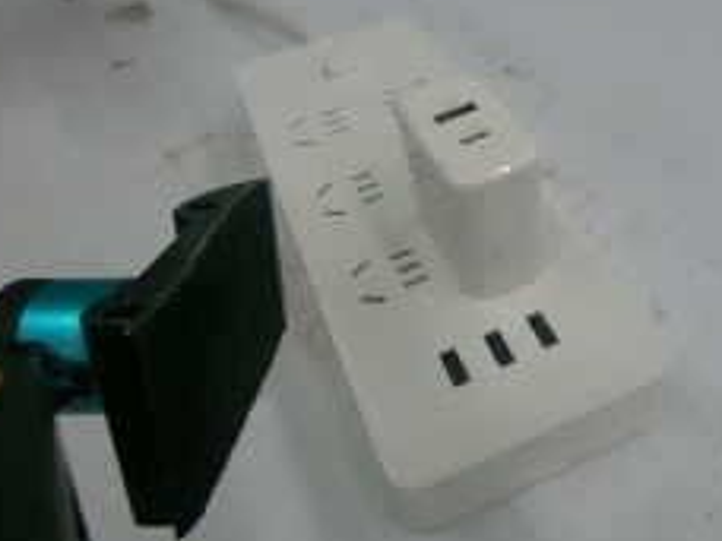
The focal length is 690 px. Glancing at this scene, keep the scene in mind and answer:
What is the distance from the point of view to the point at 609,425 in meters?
0.187

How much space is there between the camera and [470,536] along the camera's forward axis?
193 mm

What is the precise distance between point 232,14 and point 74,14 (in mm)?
101

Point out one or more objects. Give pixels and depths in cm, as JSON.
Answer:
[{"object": "charger", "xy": [476, 188], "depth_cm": 17.7}]

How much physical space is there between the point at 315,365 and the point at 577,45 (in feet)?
0.691

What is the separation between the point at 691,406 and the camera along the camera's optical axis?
7.95 inches

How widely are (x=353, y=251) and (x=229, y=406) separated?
13.7cm

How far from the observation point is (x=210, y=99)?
35.4 cm

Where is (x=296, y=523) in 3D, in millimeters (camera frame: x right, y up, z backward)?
(-18, -74, -207)

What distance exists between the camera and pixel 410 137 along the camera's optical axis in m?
0.197

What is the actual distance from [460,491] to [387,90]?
16.8 cm

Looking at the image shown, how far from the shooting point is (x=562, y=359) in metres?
0.189

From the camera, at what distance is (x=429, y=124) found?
0.189m

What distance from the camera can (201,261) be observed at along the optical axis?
0.091 meters

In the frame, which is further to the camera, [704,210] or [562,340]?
[704,210]

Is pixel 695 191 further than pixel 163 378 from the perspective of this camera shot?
Yes

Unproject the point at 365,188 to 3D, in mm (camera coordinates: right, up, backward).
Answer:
(3, 30, -249)

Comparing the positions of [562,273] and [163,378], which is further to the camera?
[562,273]
